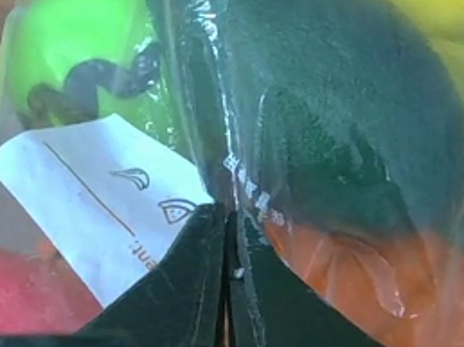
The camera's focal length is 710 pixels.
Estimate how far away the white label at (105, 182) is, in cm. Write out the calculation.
True size ≈ 3.2 cm
Edges: (45, 233), (156, 141)
Size in pixels = √((156 - 45)² + (233 - 141)²) = 144 px
Distance from the camera = focal length · true size / size in pixels = 710 · 3.2 / 144 = 15.8 cm
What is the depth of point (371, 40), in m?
0.160
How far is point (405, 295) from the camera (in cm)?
16.0
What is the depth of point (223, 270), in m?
0.108
